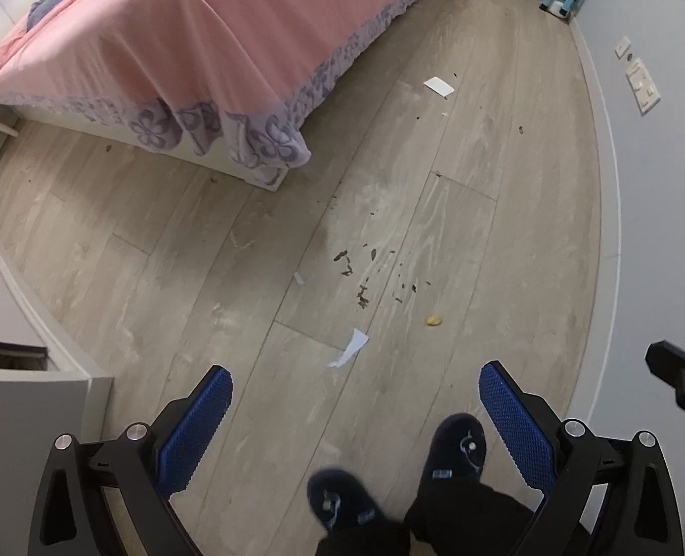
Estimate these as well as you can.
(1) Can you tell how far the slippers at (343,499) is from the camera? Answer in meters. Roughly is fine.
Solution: around 0.43 meters
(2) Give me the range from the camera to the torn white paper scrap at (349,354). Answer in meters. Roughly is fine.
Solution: around 0.54 meters
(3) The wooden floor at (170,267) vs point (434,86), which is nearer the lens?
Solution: the wooden floor at (170,267)
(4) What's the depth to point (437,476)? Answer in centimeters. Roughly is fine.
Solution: around 43 centimeters
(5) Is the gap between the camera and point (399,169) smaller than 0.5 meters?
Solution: no
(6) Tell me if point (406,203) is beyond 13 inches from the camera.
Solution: yes
